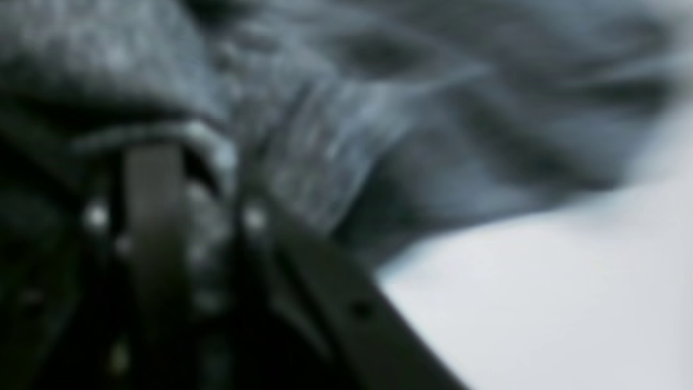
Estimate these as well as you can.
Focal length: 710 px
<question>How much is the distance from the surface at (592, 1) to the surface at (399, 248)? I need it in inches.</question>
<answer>Around 4.4 inches, point to point.</answer>
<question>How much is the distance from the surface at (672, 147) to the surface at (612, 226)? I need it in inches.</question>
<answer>Around 1.6 inches, point to point.</answer>
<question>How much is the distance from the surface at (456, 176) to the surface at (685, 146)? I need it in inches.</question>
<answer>Around 4.1 inches, point to point.</answer>
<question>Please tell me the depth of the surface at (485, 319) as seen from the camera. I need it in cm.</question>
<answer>Somewhere near 21.7 centimetres.</answer>
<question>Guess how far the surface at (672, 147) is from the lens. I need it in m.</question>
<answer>It's about 0.270 metres away.</answer>
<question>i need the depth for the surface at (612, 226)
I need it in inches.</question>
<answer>It's 9.8 inches away.</answer>
